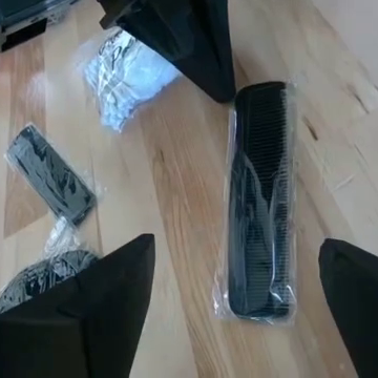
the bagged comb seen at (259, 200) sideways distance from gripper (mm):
right by 17
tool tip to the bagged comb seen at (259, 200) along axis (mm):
63
